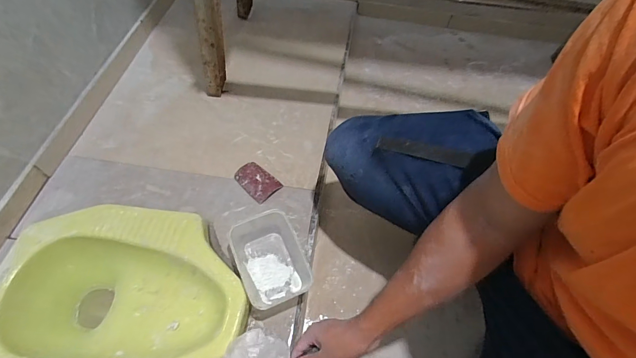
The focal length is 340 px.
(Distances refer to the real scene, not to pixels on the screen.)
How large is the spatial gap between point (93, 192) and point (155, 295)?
0.906 ft

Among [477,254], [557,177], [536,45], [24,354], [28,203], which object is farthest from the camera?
[536,45]

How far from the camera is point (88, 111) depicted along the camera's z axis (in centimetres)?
84.7

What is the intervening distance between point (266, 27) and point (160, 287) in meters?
0.838

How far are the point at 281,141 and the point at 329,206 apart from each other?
20.2 cm

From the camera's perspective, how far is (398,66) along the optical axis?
1.111 m

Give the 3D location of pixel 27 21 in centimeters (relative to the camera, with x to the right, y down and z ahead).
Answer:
(-57.2, -31.0, 66.4)

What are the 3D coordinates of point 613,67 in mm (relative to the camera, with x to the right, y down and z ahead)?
(200, -75, 227)

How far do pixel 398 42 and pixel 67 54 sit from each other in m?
0.966

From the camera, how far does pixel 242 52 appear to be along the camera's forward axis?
0.975m

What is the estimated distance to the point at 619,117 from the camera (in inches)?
9.11

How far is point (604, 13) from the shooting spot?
23.8 cm

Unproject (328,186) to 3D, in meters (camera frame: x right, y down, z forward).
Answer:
(0.026, 0.019, 0.860)

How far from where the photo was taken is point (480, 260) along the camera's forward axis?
41.3cm

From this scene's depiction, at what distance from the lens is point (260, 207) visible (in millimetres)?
741

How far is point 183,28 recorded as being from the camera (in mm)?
1045

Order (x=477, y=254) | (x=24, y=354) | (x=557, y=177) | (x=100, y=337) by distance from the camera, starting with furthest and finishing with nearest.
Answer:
(x=100, y=337)
(x=24, y=354)
(x=477, y=254)
(x=557, y=177)

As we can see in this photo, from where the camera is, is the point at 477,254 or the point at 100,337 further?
the point at 100,337

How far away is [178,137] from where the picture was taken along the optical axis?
32.65 inches

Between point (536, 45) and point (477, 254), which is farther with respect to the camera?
point (536, 45)

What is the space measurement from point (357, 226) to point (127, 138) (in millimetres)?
598

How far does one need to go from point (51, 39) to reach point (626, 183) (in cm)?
97.0

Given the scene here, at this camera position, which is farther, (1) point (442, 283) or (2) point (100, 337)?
(2) point (100, 337)
